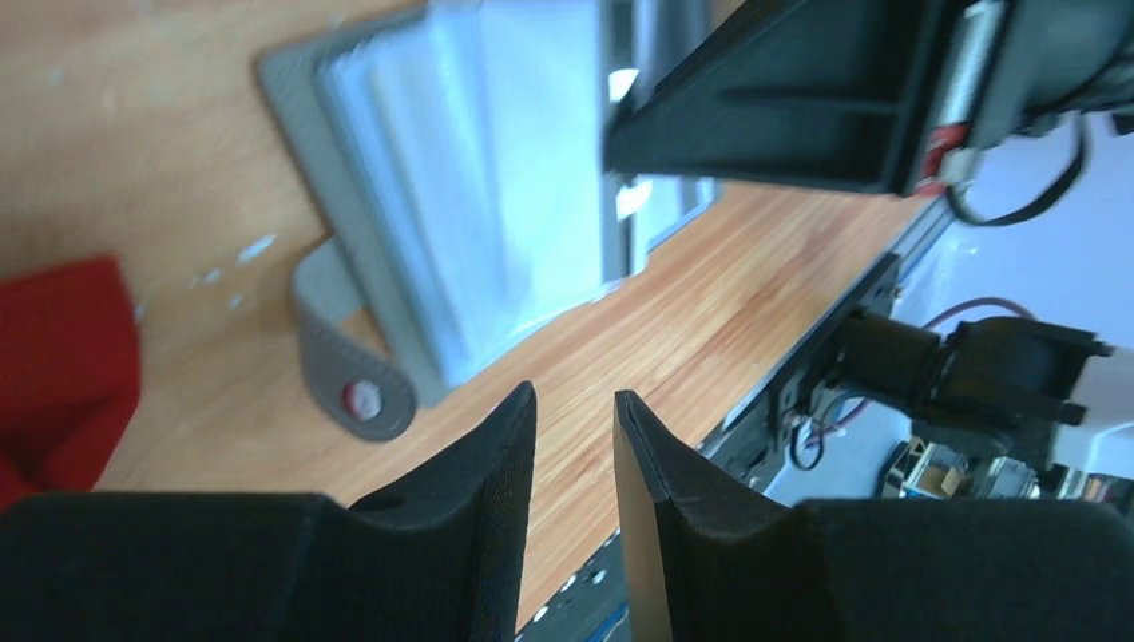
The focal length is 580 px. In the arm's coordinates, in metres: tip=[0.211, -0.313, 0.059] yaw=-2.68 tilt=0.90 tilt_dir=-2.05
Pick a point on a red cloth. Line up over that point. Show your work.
Red cloth: pixel (68, 333)
Where the gripper would land: (478, 349)
Offset right in the image ≈ -0.091 m
Offset up in the image ≈ 0.031 m
Image right, in the arm's axes = (cos(yaw), sin(yaw)) = (cos(-2.68), sin(-2.68)) = (-0.895, -0.445)
Image up, in the arm's axes = (-sin(yaw), cos(yaw)) = (0.445, -0.895)
Move = offset right · image right + offset up · image up = -0.091 · (-0.895, -0.445) + 0.031 · (0.445, -0.895) = (0.095, 0.013) m
New position = tip + move = (0.211, -0.313) + (0.095, 0.013) = (0.306, -0.300) m
Length of the move = √(0.095² + 0.013²) = 0.096 m
Lined up to begin with (within 0.02 m)? 0.096 ≥ 0.02, so no
